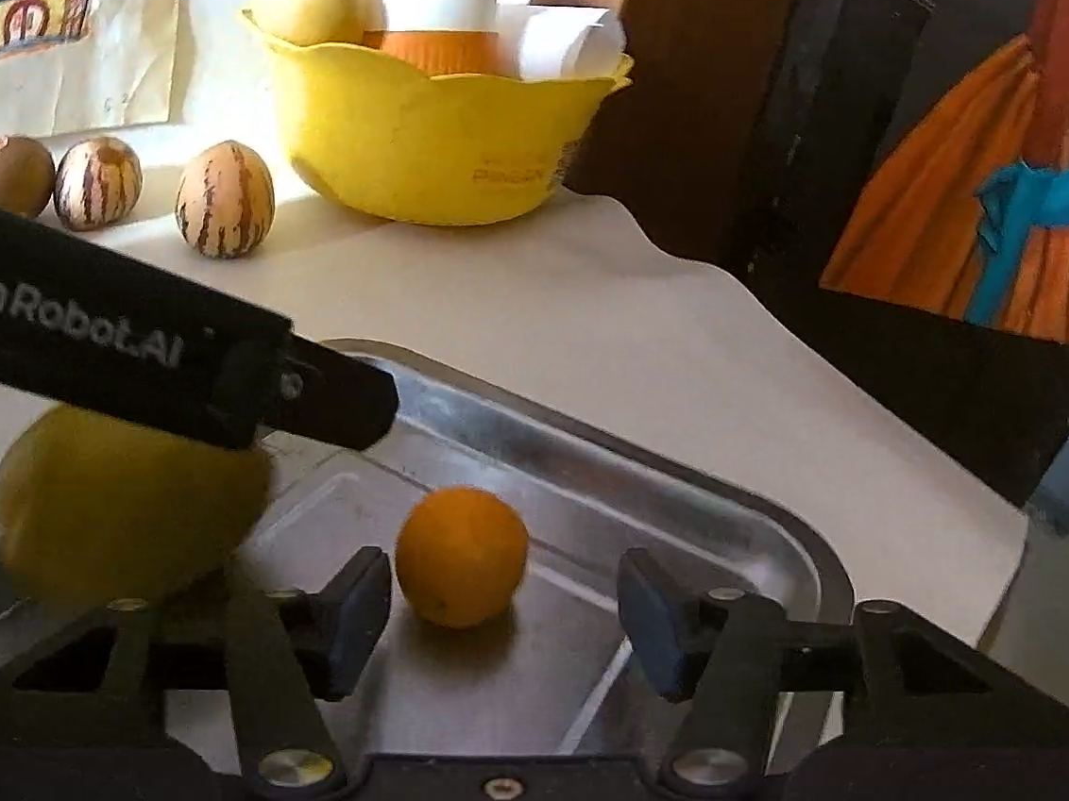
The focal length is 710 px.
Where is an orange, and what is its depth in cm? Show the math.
Position in the image: (461, 546)
Edge pixels: (400, 531), (519, 582)
Apparent span = sqrt((519 - 400)^2 + (582 - 531)^2) = 129 px
Actual span: about 2.7 cm
Distance = focal length * actual span / apparent span = 710 * 2.7 / 129 = 14.9 cm
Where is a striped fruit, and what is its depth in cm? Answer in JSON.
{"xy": [225, 197], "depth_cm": 29.2}
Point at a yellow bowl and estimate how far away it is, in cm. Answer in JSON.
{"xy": [382, 138], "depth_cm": 31.1}
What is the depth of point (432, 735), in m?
0.15
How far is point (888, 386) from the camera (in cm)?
78.0
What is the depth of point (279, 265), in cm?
31.4
